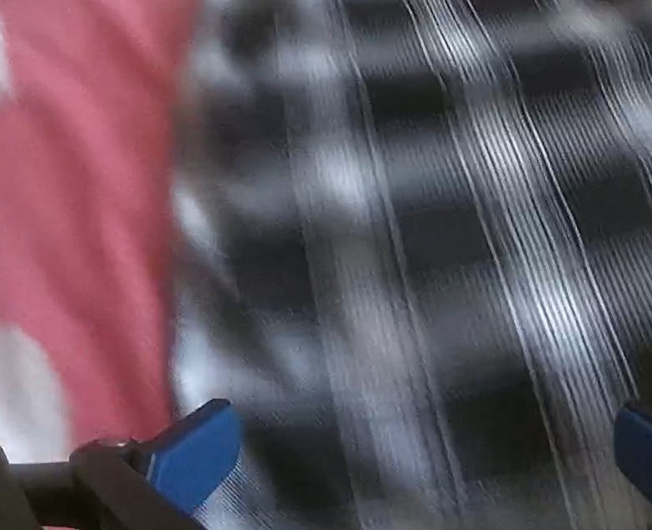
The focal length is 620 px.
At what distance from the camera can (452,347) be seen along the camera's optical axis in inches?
6.86

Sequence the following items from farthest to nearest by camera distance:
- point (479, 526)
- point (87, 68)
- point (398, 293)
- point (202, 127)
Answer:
point (87, 68) > point (202, 127) > point (398, 293) > point (479, 526)

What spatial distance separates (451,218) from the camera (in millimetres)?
193

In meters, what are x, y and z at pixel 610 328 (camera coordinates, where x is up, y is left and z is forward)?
(-0.019, -0.081, 0.164)

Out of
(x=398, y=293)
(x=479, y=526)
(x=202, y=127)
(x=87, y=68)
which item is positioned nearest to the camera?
(x=479, y=526)

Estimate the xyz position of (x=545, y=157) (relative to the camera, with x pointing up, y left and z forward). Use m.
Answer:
(0.037, -0.073, 0.196)

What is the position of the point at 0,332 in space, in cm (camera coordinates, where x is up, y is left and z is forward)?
(-2.7, 13.2, 22.4)

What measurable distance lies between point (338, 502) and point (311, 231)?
8.6cm

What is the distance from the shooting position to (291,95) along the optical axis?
0.749 ft

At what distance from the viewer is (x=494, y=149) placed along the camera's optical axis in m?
0.202

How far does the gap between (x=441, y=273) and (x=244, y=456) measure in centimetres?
8.1

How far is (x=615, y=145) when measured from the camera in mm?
193

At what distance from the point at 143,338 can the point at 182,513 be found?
13.2 centimetres

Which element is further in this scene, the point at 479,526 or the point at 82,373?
the point at 82,373

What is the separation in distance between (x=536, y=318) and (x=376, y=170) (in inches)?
2.91

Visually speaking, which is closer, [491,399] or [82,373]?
[491,399]

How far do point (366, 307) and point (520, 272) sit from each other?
1.88 inches

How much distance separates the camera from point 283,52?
0.239m

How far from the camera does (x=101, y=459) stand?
0.306 ft

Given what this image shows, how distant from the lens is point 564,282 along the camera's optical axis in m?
0.174

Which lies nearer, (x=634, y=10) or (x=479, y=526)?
(x=479, y=526)

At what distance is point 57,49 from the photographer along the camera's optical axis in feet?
1.001

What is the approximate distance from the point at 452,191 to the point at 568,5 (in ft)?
0.366
